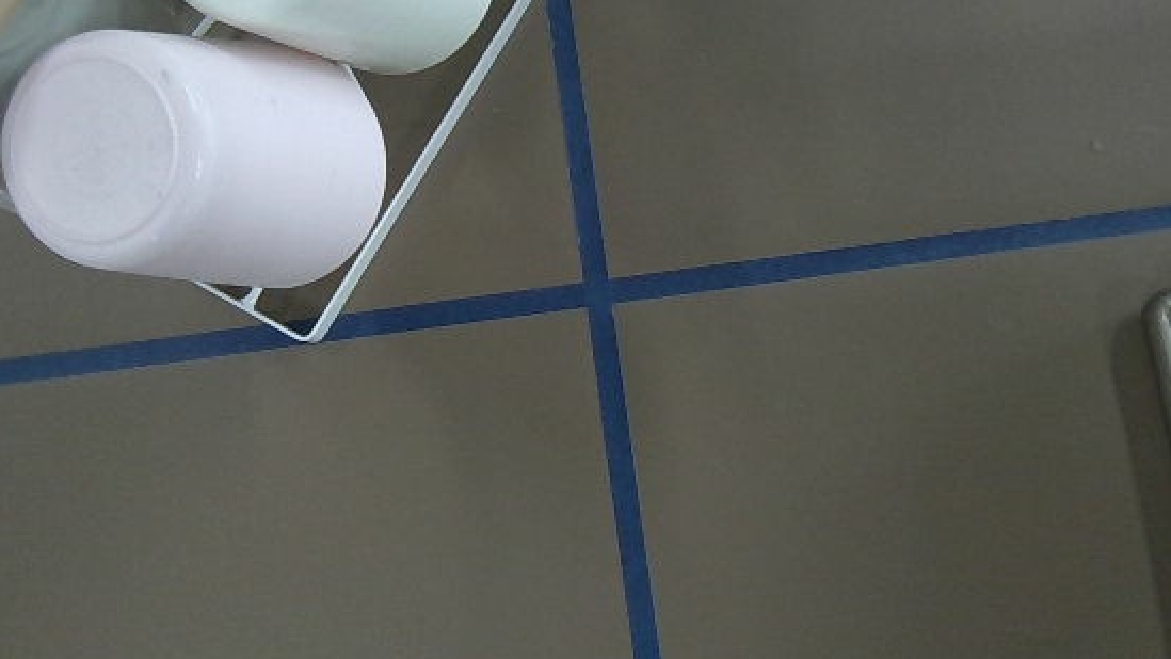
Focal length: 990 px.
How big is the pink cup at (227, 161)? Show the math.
Physical size ≈ 9.8 cm
Edges: (5, 144), (384, 173)
Size in the image = √((384 − 5)² + (173 − 144)²) = 380 px
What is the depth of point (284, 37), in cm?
26.5
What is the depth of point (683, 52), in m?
0.41
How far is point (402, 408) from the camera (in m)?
0.38
